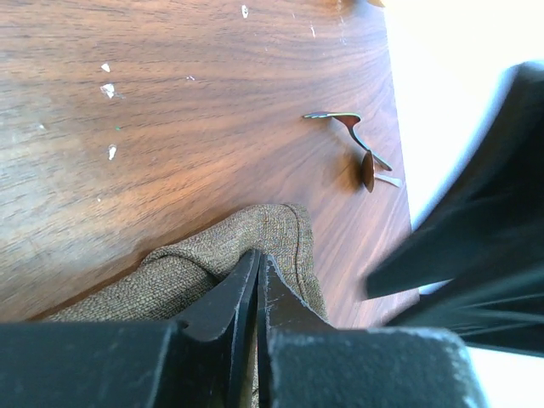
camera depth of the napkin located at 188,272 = 110 mm
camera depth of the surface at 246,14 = 166 mm
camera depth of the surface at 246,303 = 91 mm
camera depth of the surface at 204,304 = 89 mm
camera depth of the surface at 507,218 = 144 mm
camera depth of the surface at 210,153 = 140 mm
